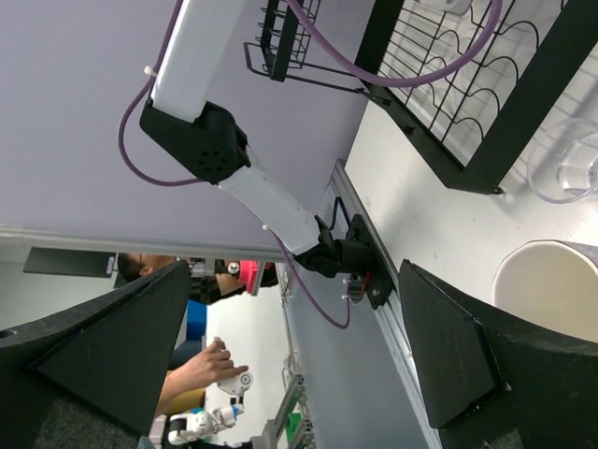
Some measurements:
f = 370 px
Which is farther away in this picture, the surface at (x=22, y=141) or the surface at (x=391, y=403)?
Of the two, the surface at (x=22, y=141) and the surface at (x=391, y=403), the farther is the surface at (x=22, y=141).

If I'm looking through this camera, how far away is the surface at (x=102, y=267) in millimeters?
The camera is separated from the surface at (x=102, y=267) by 1016 mm.

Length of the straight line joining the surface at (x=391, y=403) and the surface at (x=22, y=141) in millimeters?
The distance from the surface at (x=391, y=403) to the surface at (x=22, y=141) is 854 mm.

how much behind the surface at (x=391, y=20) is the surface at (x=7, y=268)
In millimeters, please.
Along the optical axis, the surface at (x=7, y=268) is offset behind the surface at (x=391, y=20) by 1805 mm.

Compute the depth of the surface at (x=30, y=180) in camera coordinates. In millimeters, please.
The camera's distance to the surface at (x=30, y=180) comes out to 785 mm.

